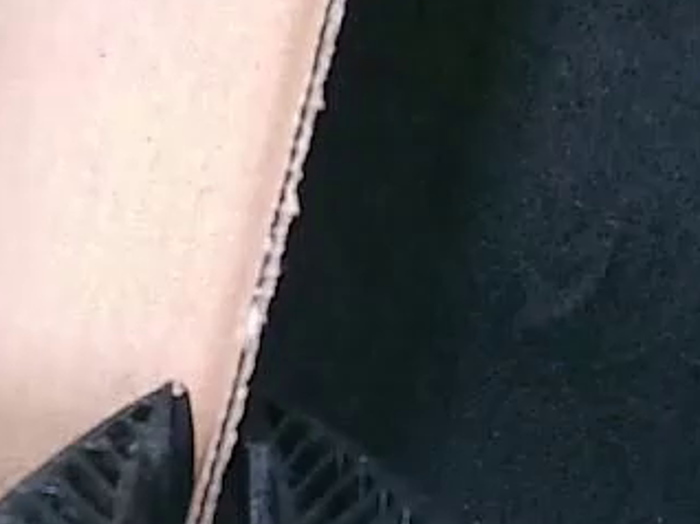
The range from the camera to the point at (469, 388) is 153 millimetres.
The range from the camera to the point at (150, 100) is 143 millimetres.
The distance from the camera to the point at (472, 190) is 153 millimetres.
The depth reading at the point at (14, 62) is 143 millimetres.
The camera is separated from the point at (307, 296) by 152 millimetres.
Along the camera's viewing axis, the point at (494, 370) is 153 millimetres out.
